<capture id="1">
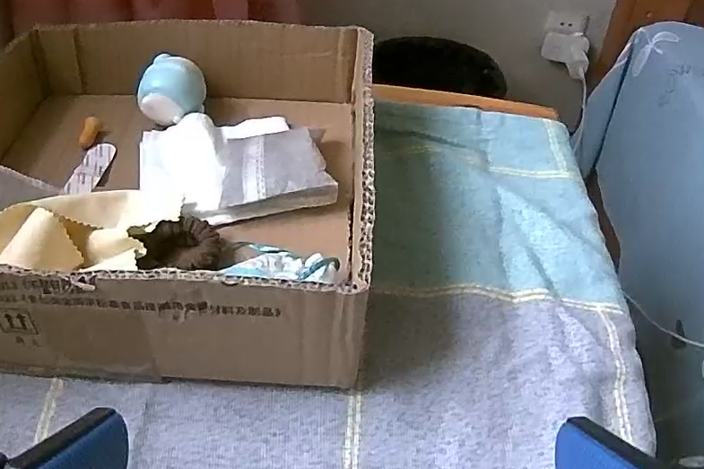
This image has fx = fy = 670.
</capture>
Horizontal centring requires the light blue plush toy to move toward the right.
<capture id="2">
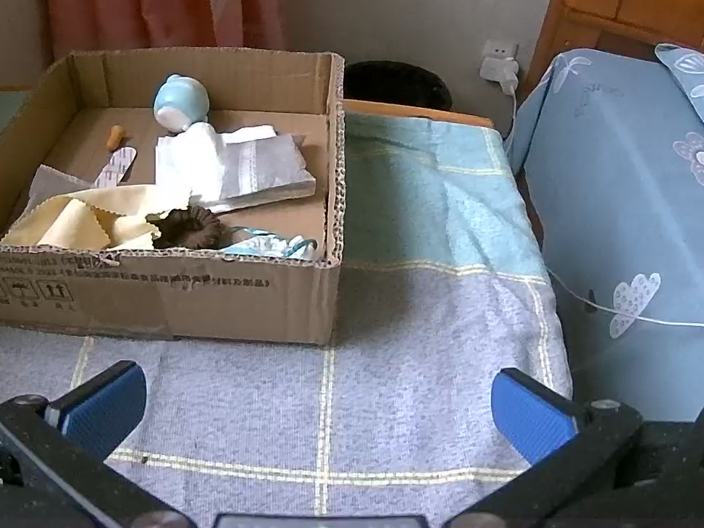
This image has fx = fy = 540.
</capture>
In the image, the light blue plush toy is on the left.
